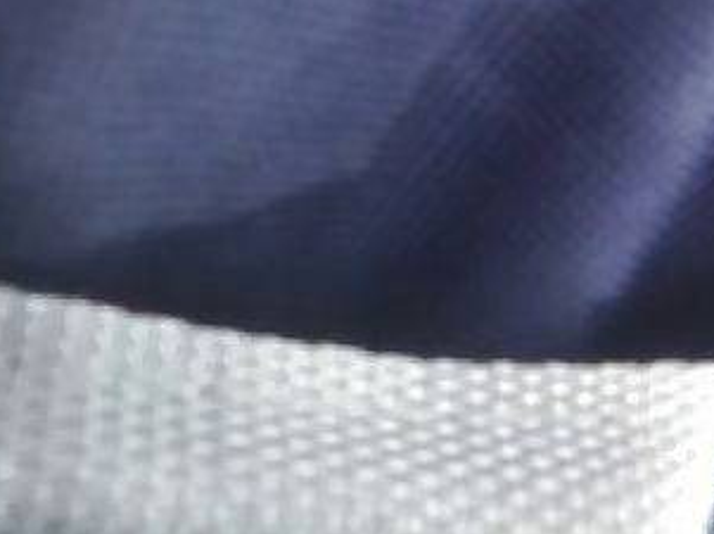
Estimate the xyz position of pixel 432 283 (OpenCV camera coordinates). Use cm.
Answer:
(0.7, 0.2, 10.7)

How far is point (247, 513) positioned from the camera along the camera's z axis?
0.306 ft

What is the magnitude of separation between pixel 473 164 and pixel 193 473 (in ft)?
0.123

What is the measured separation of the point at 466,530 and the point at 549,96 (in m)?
0.040

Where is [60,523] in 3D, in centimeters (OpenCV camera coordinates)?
(-2.2, 1.9, 9.1)

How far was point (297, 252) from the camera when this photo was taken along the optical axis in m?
0.105

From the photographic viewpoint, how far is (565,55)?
4.20 inches

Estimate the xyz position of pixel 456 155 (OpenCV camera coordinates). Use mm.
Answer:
(9, -10, 107)

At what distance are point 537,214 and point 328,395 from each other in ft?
0.086

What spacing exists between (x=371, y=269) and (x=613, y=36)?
0.031 m

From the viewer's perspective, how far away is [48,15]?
0.294 ft

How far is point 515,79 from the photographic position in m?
0.107

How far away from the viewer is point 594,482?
3.86 inches

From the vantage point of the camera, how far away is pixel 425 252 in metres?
0.107

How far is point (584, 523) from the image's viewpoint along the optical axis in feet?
0.320

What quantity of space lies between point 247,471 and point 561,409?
0.027 m

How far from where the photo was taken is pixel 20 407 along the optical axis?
0.091 meters
